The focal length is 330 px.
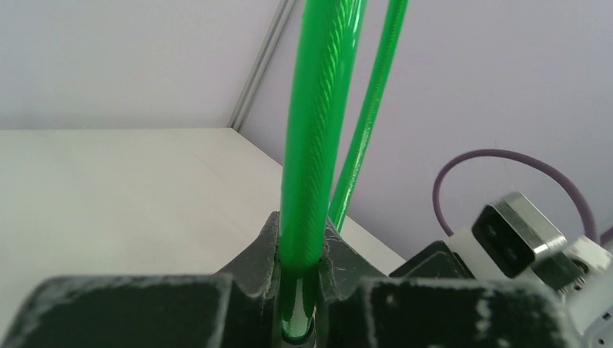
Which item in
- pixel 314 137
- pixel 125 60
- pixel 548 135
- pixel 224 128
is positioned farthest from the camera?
pixel 224 128

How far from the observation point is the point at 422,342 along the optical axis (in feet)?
0.10

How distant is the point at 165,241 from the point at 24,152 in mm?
235

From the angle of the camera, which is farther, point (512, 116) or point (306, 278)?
point (512, 116)

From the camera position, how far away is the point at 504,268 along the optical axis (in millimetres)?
206

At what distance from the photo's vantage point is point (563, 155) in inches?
24.58

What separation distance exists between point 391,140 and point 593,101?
1.210ft

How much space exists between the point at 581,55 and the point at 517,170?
0.23 metres

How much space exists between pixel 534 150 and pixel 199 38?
70.8cm

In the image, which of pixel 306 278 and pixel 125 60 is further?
pixel 125 60

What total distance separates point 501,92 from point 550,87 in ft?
0.26

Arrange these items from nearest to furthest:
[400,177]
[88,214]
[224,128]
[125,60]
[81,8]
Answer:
1. [88,214]
2. [81,8]
3. [125,60]
4. [400,177]
5. [224,128]

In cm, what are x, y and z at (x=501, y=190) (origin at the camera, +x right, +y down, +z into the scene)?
(40.4, 3.4, 68.0)

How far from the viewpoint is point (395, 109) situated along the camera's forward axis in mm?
753

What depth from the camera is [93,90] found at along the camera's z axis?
1.861ft

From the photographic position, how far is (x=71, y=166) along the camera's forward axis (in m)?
0.48

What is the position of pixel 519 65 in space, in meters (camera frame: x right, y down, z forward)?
(0.411, -0.208, 0.636)

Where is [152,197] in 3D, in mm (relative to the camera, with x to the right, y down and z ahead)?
(-236, 37, 507)

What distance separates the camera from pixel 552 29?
0.60 m

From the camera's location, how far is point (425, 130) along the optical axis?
0.73 meters

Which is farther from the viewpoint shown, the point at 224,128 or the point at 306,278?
the point at 224,128

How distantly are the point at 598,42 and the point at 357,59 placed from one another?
1.442 ft

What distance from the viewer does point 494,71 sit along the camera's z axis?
0.66 metres
